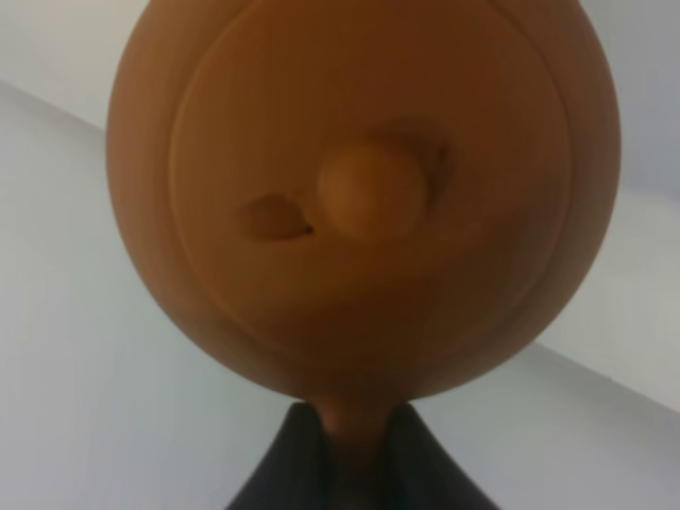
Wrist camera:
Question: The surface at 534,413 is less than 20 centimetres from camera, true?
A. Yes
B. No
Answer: B. No

